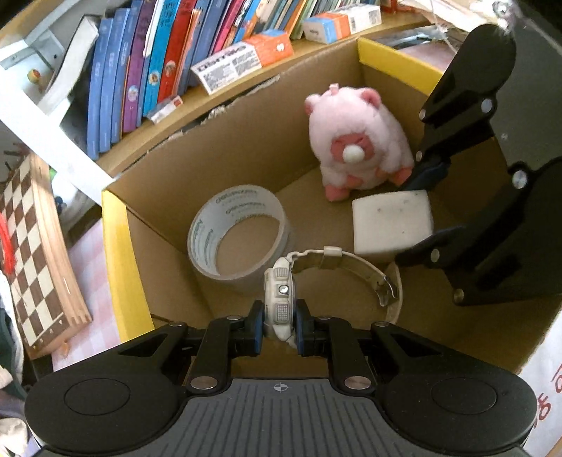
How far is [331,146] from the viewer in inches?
6.26

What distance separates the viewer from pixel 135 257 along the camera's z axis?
14.7 centimetres

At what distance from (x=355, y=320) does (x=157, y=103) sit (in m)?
0.40

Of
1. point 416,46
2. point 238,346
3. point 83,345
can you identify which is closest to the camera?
point 238,346

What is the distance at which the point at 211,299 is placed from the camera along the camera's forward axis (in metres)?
0.22

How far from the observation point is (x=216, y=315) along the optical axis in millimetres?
216

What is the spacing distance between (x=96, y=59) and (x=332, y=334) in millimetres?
427

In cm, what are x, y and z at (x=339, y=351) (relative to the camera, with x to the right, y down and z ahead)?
(1.8, 3.3, 7.5)

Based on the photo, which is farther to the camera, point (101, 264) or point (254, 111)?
point (101, 264)

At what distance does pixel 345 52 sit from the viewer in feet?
0.54

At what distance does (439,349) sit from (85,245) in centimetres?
43.4

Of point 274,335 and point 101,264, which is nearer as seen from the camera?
point 274,335

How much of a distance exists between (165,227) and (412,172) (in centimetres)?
19.6

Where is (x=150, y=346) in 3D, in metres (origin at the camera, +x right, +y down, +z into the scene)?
(-0.045, 0.036, 0.078)

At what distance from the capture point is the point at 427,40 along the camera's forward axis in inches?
13.28

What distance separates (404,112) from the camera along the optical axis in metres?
0.18

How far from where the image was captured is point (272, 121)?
185 mm

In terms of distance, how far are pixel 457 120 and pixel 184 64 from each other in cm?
37.1

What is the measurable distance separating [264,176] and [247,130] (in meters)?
0.05

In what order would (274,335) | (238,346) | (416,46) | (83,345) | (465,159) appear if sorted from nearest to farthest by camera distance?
(238,346), (274,335), (465,159), (83,345), (416,46)

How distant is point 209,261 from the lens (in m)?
0.22

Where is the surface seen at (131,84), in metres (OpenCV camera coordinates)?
(-0.221, -0.233, 0.288)

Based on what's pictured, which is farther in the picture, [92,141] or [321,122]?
[92,141]
